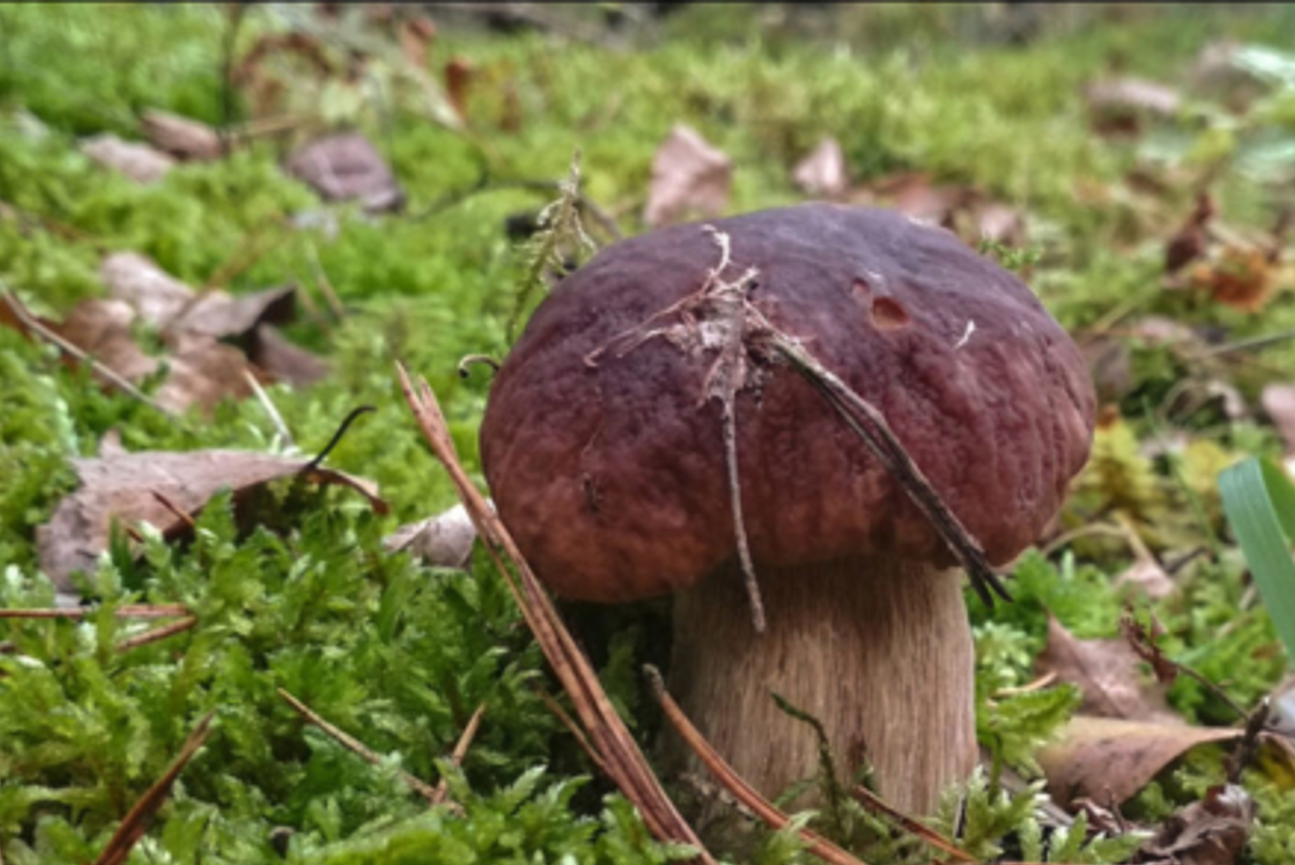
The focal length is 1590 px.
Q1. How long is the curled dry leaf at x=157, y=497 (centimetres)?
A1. 5.6 cm.

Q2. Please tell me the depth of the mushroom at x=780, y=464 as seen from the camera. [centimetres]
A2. 19.0 cm.

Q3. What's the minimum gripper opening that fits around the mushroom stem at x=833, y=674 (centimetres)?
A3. 4.3 cm.

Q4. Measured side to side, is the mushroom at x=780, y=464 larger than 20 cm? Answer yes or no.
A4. No.

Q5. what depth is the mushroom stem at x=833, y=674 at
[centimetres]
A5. 22.3 cm.

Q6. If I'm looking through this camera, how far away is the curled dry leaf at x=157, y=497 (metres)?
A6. 0.247 m.

